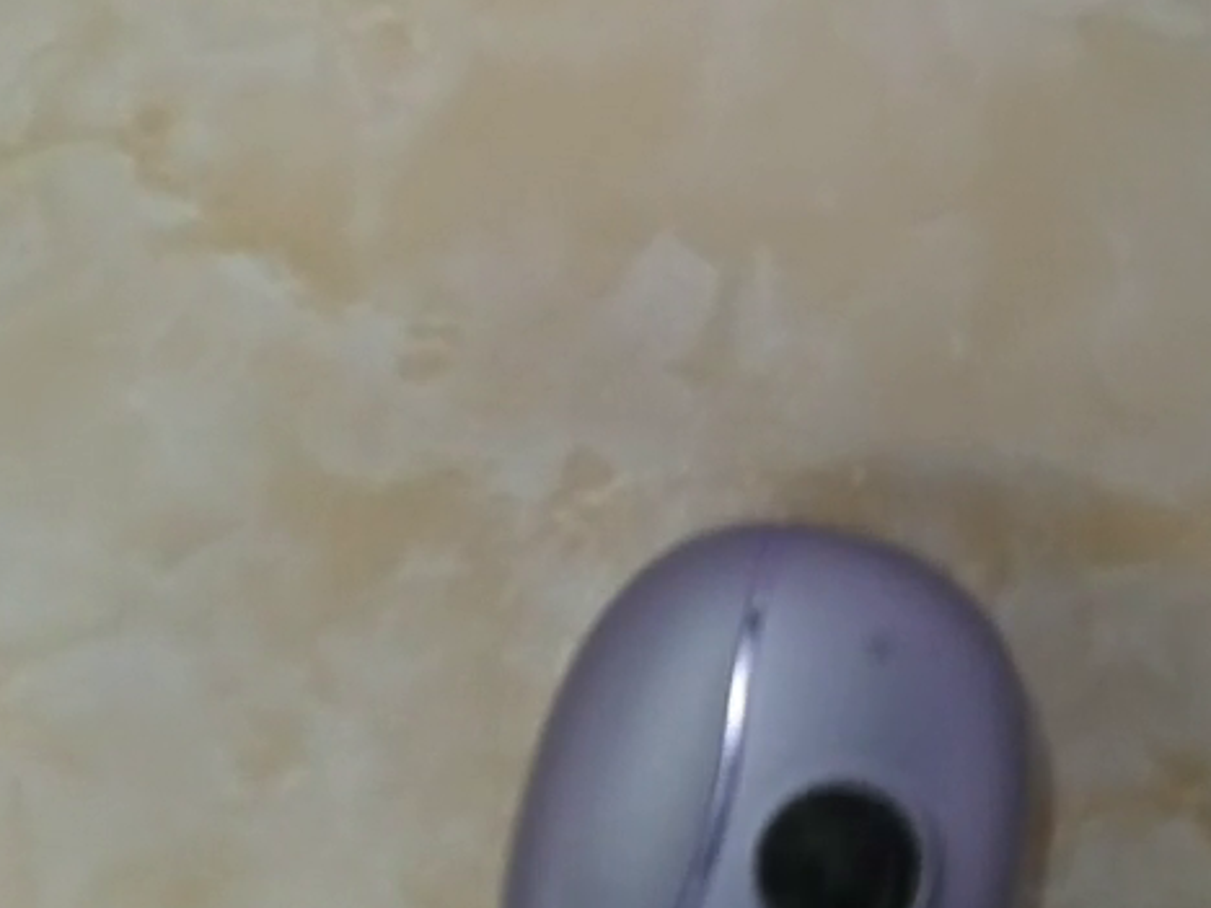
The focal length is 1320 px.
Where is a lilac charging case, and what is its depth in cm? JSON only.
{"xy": [772, 849], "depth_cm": 11.3}
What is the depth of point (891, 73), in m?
0.17
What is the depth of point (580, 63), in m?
0.18
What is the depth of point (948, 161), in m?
0.16
